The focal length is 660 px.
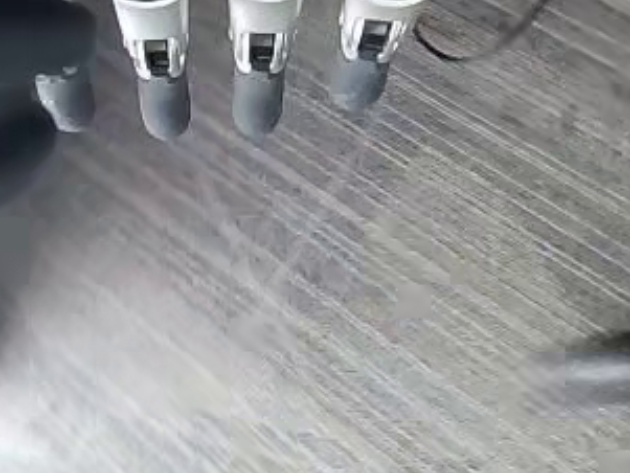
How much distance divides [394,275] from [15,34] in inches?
29.44

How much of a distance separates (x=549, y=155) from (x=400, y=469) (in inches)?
18.28

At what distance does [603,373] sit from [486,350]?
0.11 m

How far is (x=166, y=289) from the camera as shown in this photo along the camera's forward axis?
0.97 metres

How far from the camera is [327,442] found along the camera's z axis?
3.115ft

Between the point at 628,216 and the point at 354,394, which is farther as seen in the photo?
the point at 354,394

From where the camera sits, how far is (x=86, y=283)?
1051 millimetres

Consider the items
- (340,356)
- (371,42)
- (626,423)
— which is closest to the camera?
(371,42)

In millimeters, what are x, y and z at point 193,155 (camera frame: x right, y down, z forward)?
(-158, -105, 845)

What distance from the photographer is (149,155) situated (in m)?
0.88

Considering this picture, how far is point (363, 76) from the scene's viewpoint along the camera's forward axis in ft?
0.59

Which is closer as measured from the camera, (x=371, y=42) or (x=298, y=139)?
(x=371, y=42)

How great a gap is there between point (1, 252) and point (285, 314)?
1.931 ft

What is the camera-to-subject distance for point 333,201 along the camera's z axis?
785 millimetres

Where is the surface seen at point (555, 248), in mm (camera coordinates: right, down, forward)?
(230, 10, 700)

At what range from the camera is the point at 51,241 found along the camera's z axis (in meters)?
1.05

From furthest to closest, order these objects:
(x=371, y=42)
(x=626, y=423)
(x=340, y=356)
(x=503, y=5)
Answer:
(x=340, y=356) > (x=626, y=423) > (x=503, y=5) > (x=371, y=42)

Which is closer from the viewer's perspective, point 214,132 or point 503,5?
point 503,5

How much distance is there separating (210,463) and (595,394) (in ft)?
2.00

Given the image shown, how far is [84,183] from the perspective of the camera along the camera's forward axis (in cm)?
95.7

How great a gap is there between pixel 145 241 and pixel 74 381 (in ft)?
1.33

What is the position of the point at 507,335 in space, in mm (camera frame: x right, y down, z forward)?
(201, 106, 763)

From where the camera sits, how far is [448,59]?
0.67 metres
